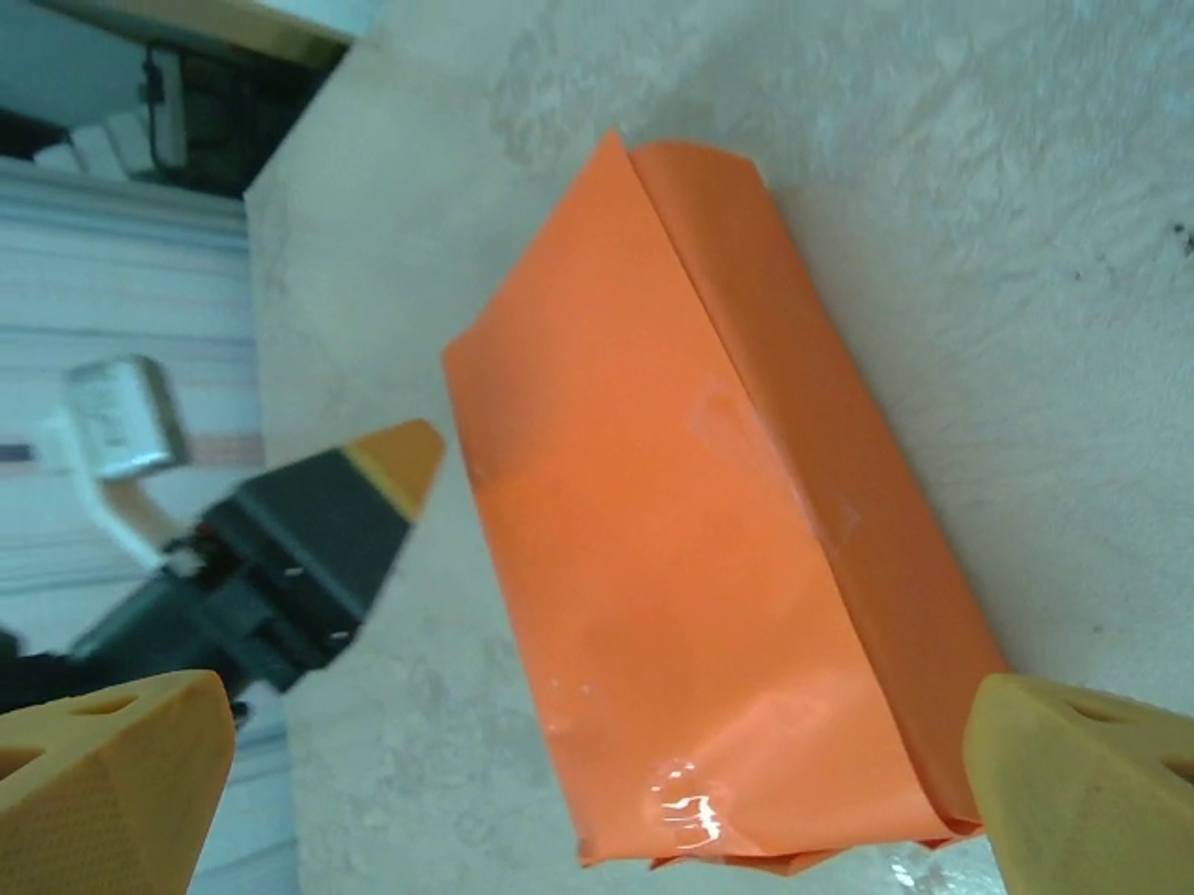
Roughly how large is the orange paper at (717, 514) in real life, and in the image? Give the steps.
Physical size ~ 22.6 cm
Edge pixels: (605, 140), (821, 858)
Apparent size = sqrt((821 - 605)**2 + (858 - 140)**2) = 750 px
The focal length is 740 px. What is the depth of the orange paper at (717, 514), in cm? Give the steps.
Distance from the camera = focal length * physical size / apparent size = 740 * 22.6 / 750 = 22.3 cm
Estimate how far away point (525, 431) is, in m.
0.283
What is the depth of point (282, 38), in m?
0.629
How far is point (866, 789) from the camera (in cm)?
17.9
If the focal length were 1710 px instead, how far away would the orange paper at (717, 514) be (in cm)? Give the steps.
Distance from the camera = focal length * physical size / apparent size = 1710 * 22.6 / 750 = 51.5 cm
